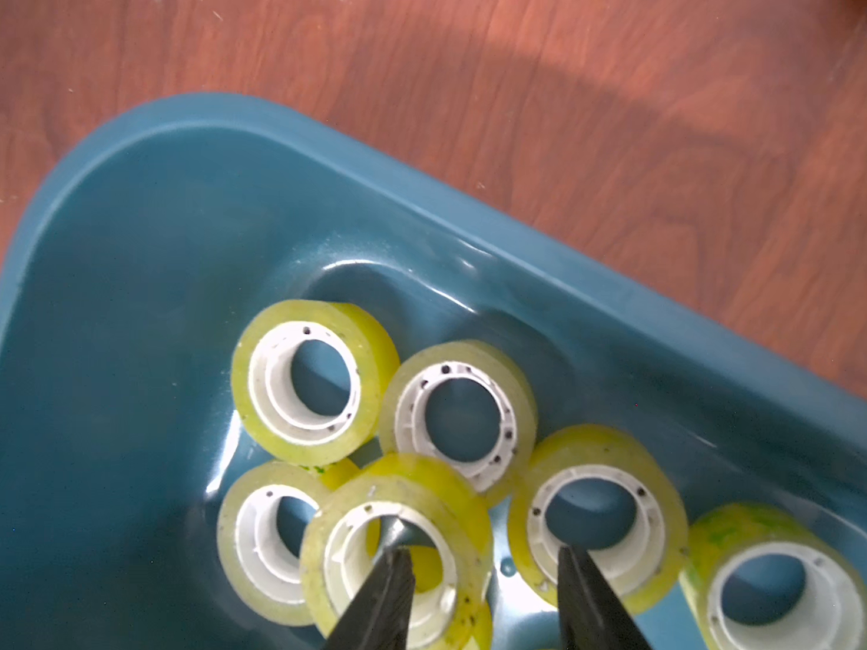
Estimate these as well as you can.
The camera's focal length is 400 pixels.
Q: From what the wrist cam shows, up or down to be dead-on the roll seen at [424, 474]?
A: up
Q: Forward gap along the gripper's pointing direction between gripper tips and the roll seen at [424, 474] (centimetres)? Number only.
A: 1.6
Q: For the roll seen at [424, 474], what's the left/right correction for the gripper (centimetres)? Number only. Positive means right.
A: -1.9
